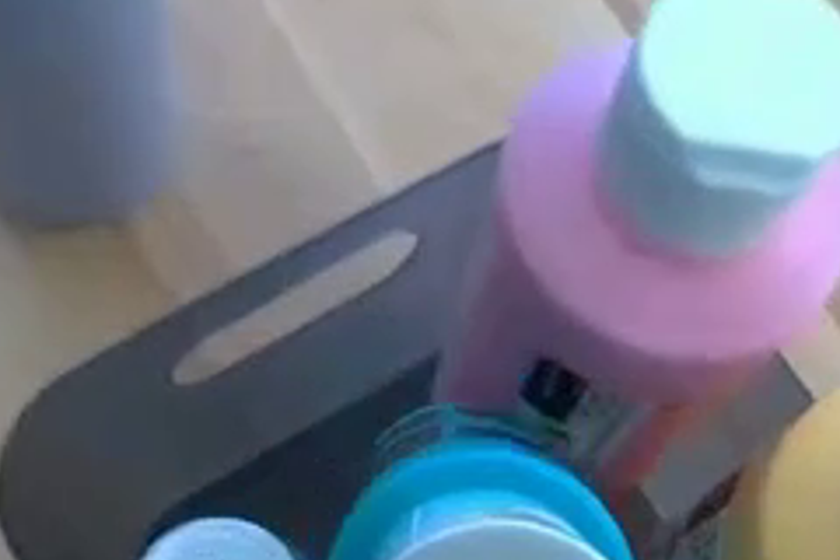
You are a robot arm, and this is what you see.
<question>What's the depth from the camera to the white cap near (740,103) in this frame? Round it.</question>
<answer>The camera is separated from the white cap near (740,103) by 13 centimetres.</answer>
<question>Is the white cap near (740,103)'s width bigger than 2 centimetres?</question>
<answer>Yes</answer>
